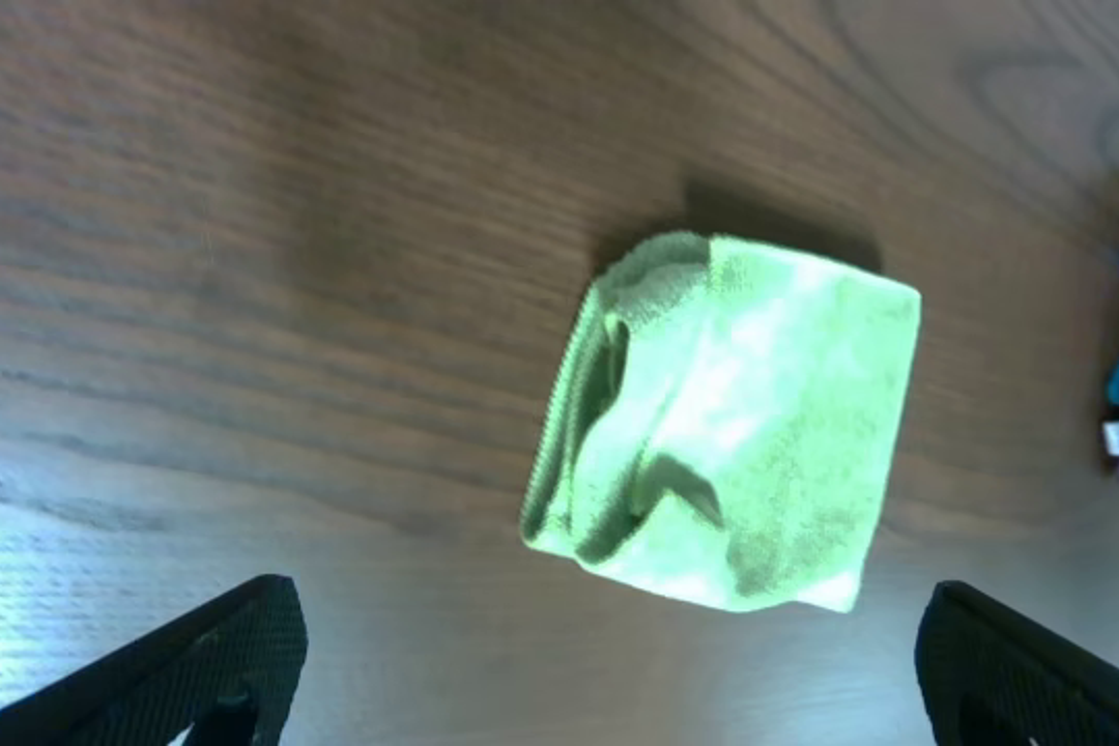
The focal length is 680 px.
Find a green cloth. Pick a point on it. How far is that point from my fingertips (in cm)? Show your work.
Where the fingertips would meet: pixel (596, 612), depth ~ 9.5 cm
Green cloth: pixel (711, 475), depth ~ 26.1 cm
Forward = object depth - fingertip depth = 26.1 - 9.5 = 16.6 cm
Right of the fingertips ~ 4.3 cm
Down from the fingertips ~ 0.5 cm
Distance = sqrt(forward**2 + right**2 + down**2) = sqrt(16.6**2 + 4.3**2 + 0.5**2) = 17.2 cm
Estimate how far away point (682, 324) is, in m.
0.222
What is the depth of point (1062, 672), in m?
0.067
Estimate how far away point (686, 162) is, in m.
0.261
